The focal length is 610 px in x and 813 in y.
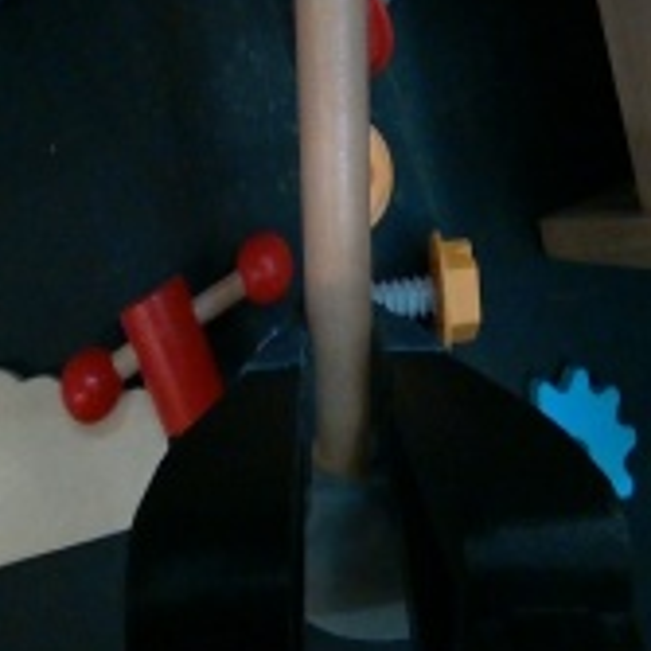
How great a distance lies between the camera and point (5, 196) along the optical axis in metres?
0.23

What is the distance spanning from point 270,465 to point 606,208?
0.592 feet

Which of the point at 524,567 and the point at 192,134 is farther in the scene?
the point at 192,134

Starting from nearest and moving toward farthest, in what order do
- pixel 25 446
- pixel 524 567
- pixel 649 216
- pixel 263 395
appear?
pixel 524 567 < pixel 263 395 < pixel 649 216 < pixel 25 446

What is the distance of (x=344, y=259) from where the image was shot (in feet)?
0.40

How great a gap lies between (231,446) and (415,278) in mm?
155

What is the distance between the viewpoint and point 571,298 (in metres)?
0.26

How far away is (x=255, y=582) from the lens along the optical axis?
72 millimetres

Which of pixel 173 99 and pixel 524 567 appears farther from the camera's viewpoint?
pixel 173 99

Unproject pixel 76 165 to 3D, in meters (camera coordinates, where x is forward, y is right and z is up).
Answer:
(0.229, -0.096, 0.046)

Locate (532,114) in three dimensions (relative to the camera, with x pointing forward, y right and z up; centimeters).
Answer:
(25.3, 8.6, 6.6)

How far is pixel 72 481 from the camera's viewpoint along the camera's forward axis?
0.23 m

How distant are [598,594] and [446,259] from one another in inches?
5.97

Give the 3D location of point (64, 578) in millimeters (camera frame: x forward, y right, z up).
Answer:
(234, -100, -72)

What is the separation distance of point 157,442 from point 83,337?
0.04 meters

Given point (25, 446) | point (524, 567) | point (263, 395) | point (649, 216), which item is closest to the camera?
point (524, 567)

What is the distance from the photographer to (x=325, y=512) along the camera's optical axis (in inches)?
4.85

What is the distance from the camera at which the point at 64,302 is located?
23.0 centimetres

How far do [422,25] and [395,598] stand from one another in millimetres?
180

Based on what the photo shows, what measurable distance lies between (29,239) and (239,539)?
19.0 centimetres

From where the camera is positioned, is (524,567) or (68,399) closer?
(524,567)

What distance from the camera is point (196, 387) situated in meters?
0.21

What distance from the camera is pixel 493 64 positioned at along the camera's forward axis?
249 millimetres
